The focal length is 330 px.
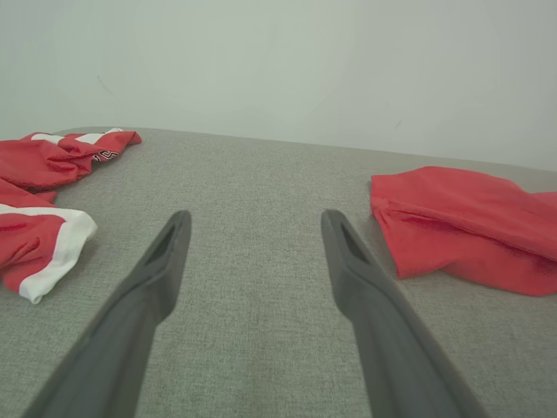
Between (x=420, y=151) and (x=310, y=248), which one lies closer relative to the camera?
(x=310, y=248)

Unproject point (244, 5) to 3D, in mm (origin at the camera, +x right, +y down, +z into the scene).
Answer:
(-59, -350, 555)

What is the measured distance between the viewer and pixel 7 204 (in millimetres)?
233

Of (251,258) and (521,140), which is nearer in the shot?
(251,258)

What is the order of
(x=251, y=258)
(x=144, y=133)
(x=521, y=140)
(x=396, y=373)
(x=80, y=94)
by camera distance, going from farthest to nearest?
(x=521, y=140) > (x=80, y=94) > (x=144, y=133) > (x=251, y=258) > (x=396, y=373)

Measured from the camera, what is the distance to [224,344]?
197 mm

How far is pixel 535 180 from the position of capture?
0.476 m

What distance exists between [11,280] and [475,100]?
0.764 metres

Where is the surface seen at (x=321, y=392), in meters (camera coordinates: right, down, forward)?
(0.024, 0.104, 0.184)

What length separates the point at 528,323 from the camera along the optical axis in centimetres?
24.2

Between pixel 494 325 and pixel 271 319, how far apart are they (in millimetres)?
158

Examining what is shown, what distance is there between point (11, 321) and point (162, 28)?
54.5cm

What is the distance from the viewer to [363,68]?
0.616 meters

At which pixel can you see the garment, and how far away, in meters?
(493, 237), 0.269 meters

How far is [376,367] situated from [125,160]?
376mm

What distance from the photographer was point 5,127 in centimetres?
62.7

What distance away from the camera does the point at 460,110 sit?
0.662 m

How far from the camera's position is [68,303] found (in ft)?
0.669
